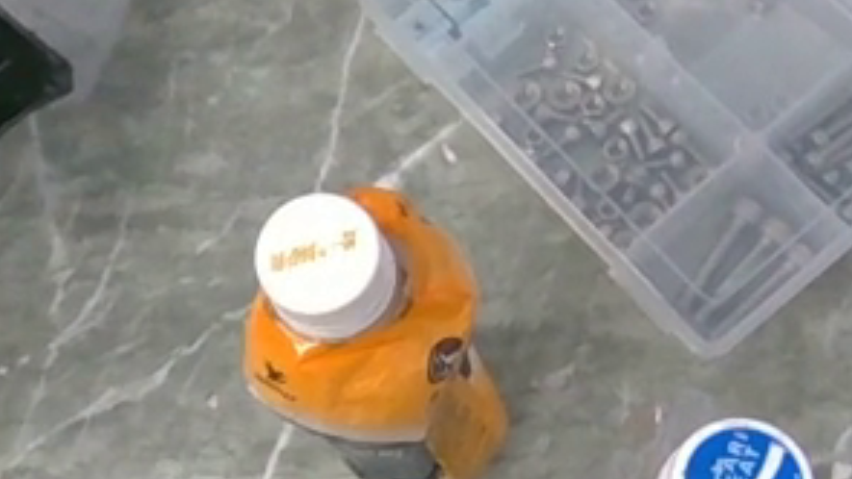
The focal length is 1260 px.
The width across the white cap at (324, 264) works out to 1.2 inches.
